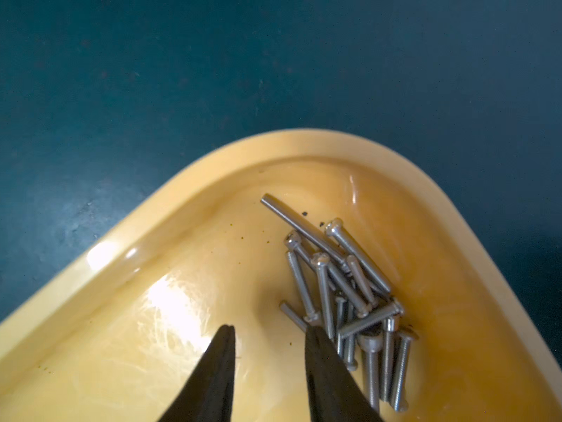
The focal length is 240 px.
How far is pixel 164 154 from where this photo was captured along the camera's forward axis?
4.42 inches

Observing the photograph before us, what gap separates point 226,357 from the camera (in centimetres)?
7.9

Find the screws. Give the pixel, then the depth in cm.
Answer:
[355, 298], 12.3 cm

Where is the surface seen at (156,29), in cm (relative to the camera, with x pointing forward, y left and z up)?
(10.8, 6.0, 8.1)

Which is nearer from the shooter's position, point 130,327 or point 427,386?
point 130,327

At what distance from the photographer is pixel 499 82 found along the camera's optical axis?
0.480 feet

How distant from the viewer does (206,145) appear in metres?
0.116

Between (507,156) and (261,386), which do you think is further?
(507,156)

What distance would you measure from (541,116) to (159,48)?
0.220 m

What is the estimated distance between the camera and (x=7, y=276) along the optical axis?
0.102 m

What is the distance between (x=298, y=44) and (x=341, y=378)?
135 millimetres

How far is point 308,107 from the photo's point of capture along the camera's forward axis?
12.5 centimetres

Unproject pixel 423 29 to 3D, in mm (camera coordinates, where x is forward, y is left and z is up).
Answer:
(135, -78, 94)

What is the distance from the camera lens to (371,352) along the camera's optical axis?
0.127 meters

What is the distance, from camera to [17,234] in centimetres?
10.2

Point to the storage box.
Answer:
(250, 153)

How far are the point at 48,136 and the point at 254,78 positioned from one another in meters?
0.101

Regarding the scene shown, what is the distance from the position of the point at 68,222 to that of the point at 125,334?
0.058 m

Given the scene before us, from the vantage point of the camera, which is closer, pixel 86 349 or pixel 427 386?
pixel 86 349
